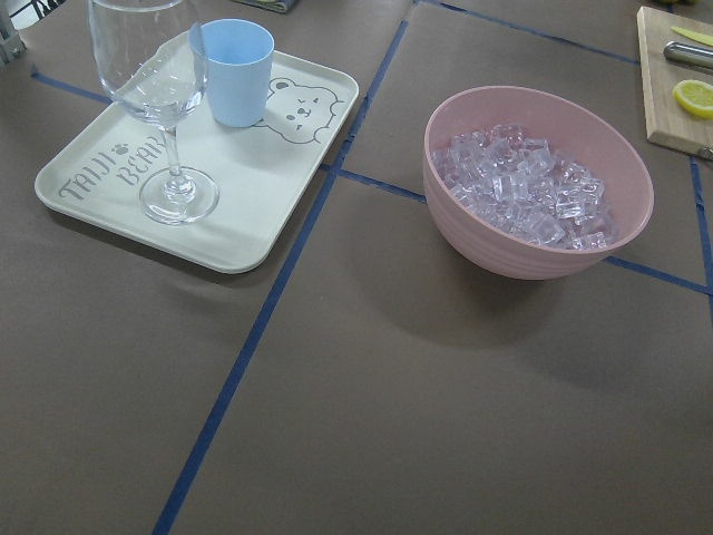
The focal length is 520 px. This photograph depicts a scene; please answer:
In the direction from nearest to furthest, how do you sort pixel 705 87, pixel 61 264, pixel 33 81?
pixel 61 264 < pixel 33 81 < pixel 705 87

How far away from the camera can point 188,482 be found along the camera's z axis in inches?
13.66

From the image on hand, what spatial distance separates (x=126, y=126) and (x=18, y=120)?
10.3cm

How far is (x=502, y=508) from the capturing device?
36.5 centimetres

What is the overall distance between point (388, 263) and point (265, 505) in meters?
0.227

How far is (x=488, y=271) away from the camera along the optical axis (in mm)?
486

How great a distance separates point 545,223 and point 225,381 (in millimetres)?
290

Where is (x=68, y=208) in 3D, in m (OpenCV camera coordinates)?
(-0.249, -0.053, 0.446)

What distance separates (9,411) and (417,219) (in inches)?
14.51

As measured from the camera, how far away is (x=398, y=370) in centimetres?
41.4

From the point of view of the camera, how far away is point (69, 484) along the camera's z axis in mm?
336

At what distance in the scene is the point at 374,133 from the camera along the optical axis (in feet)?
1.890

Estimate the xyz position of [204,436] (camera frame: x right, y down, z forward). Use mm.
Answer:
(-108, 117, 365)

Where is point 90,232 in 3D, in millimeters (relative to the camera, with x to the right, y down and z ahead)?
(-231, -33, 450)

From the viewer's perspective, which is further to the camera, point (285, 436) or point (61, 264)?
point (61, 264)

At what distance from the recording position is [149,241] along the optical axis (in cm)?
43.9

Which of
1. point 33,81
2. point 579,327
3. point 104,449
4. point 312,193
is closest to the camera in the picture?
point 104,449

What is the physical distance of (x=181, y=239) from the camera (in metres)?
0.457

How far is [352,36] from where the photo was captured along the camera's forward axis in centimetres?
68.3

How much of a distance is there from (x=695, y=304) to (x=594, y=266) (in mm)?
101

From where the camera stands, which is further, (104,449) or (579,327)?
(579,327)

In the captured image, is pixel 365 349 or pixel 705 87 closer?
pixel 365 349

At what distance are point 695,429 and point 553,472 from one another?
0.137 metres
